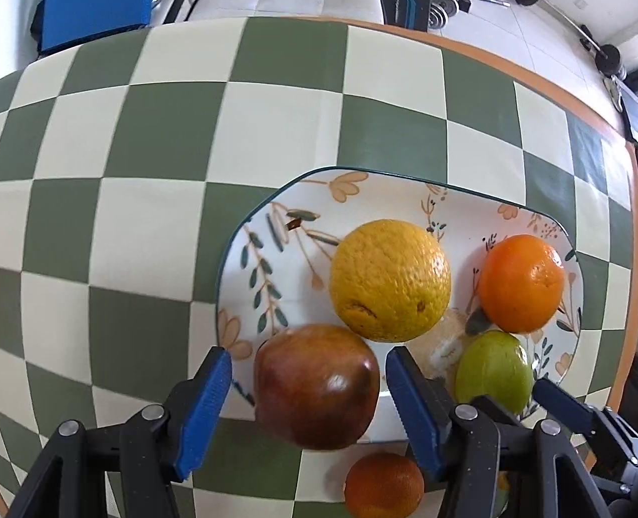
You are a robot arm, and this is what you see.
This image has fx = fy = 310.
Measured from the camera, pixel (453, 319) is 7.5 inches away.
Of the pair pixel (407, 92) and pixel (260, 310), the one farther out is pixel (407, 92).
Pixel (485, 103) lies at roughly 8.1 inches from the camera.
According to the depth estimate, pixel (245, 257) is 6.3 inches from the camera.
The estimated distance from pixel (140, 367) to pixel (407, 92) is 10.7 inches.
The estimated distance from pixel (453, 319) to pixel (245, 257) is 5.5 inches.
